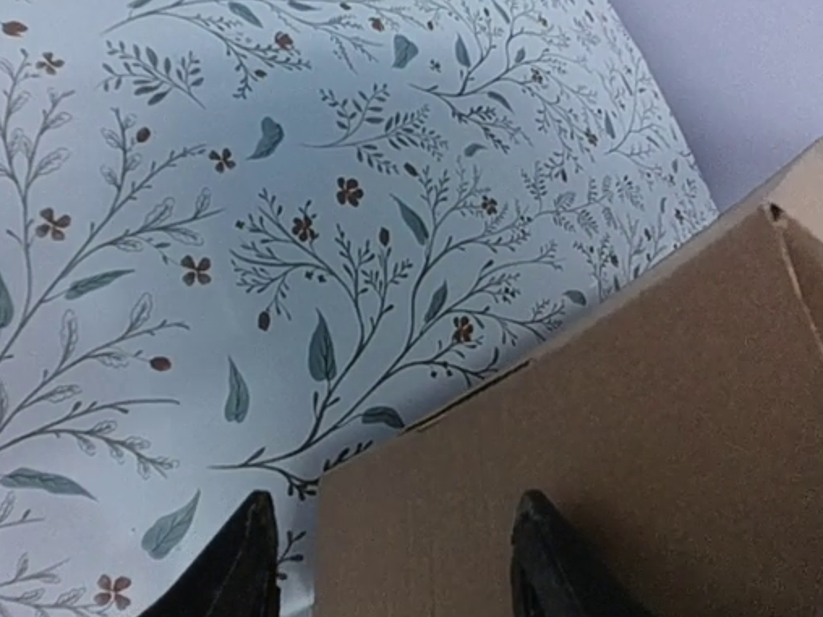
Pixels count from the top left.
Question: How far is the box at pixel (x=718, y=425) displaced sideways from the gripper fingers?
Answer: I'd say 4.9 cm right.

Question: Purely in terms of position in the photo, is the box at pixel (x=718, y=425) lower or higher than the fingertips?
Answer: The box at pixel (x=718, y=425) is higher in the photo.

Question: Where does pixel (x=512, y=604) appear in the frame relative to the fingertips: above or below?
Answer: In the frame, pixel (x=512, y=604) is below the fingertips.

